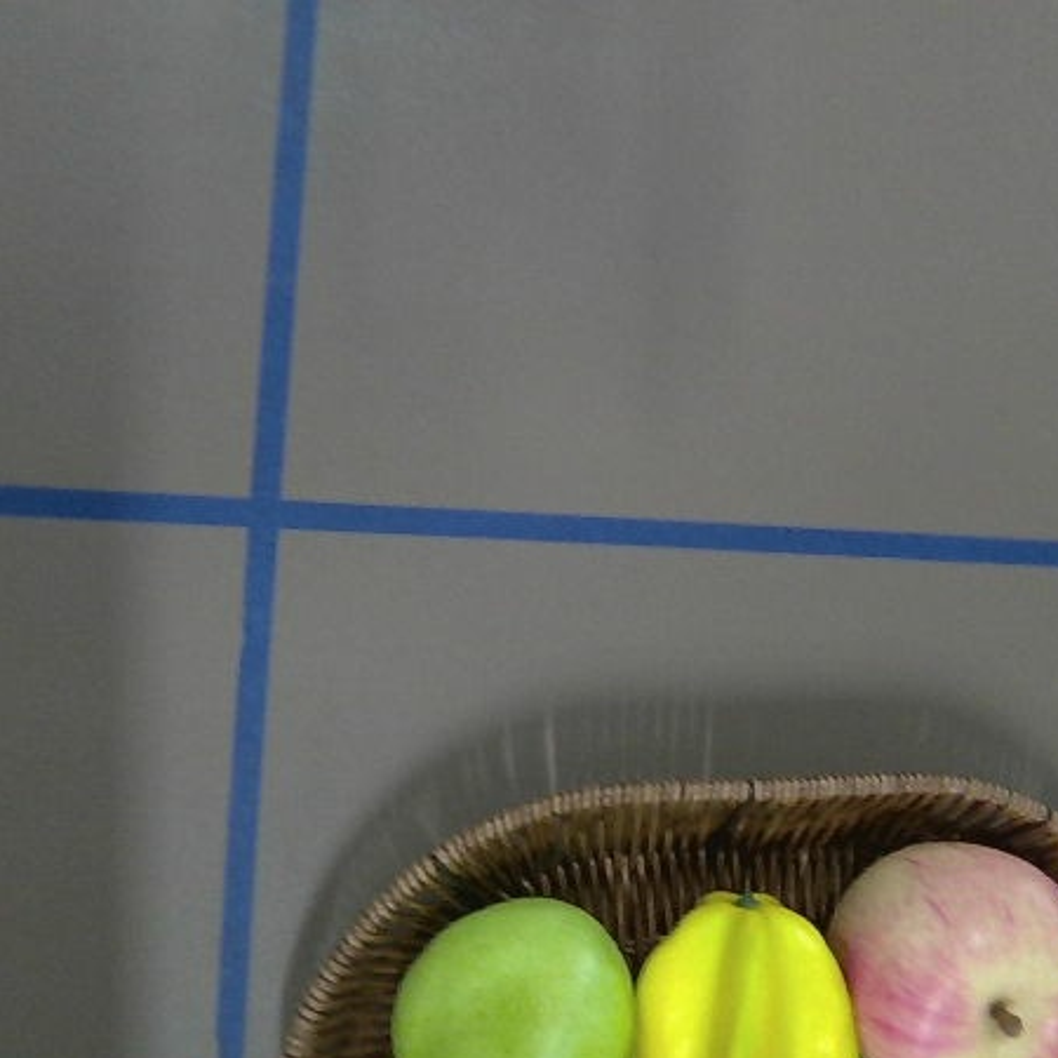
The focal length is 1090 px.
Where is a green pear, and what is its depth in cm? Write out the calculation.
Position in the image: (504, 1016)
Edges: (393, 1013), (633, 1013)
Size in pixels = 633 − 393 = 240 px
Physical size ≈ 7.3 cm
Distance = focal length × physical size ÷ size in pixels = 1090 × 7.3 ÷ 240 = 33.2 cm
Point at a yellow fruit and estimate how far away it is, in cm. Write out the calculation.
Position in the image: (744, 1026)
Edges: (638, 1009), (852, 1009)
Size in pixels = 852 − 638 = 214 px
Physical size ≈ 6.5 cm
Distance = focal length × physical size ÷ size in pixels = 1090 × 6.5 ÷ 214 = 33.1 cm
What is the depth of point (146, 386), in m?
0.353
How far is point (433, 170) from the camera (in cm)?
36.3
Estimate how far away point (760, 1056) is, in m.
0.323
